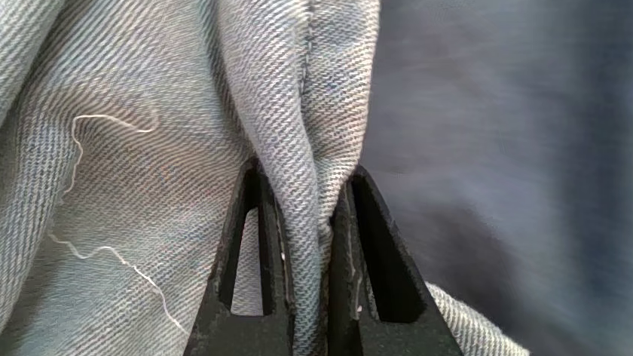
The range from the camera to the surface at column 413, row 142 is 0.144 m.
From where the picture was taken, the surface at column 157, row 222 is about 0.131 m away.
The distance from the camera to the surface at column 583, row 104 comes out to 0.143 m.
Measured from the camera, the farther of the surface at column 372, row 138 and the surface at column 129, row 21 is the surface at column 372, row 138.
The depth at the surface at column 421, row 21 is 0.141 m.
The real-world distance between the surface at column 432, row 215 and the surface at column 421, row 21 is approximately 0.055 m.
